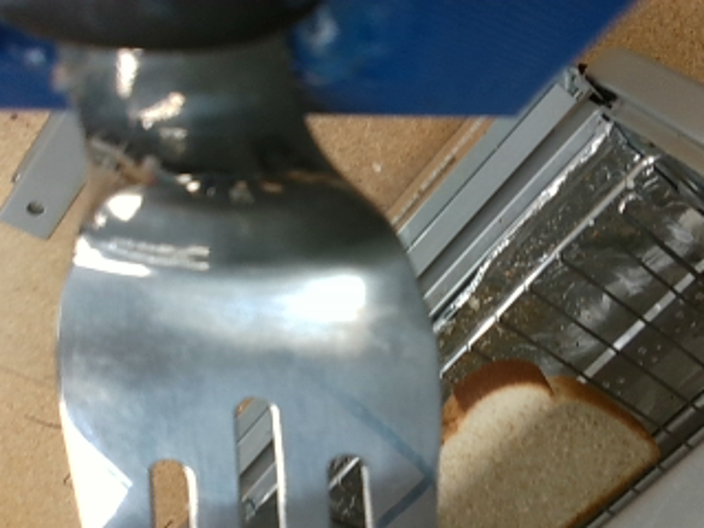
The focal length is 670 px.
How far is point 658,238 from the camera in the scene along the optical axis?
0.341 metres

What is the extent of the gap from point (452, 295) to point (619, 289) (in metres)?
0.094

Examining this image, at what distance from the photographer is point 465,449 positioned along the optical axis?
294mm

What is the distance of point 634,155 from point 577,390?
112 millimetres

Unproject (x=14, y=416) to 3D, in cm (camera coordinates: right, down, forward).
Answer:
(-22.2, 9.9, 43.1)

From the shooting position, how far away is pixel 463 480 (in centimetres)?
30.3

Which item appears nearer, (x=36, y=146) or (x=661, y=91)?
(x=661, y=91)

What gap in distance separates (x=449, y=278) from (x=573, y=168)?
0.076m

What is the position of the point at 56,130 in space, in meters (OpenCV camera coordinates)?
(-0.128, -0.055, 0.284)

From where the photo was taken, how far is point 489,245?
319 mm

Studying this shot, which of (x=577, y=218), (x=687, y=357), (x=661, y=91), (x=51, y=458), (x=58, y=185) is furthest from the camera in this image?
(x=51, y=458)

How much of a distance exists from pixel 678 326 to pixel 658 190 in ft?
0.278

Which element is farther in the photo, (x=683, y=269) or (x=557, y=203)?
(x=683, y=269)

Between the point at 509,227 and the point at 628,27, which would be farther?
the point at 628,27

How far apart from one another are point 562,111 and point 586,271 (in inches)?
3.43

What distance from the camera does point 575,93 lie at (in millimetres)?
304

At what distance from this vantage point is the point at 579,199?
32.2cm

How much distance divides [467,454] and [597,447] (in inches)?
2.38

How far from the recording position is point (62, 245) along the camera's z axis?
0.377m

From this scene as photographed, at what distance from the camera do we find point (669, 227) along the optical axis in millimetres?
340

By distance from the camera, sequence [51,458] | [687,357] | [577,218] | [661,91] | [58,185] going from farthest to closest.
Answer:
1. [51,458]
2. [687,357]
3. [577,218]
4. [58,185]
5. [661,91]

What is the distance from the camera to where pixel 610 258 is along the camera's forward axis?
0.346m

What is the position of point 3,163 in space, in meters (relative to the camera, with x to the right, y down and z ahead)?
(-0.185, -0.050, 0.350)
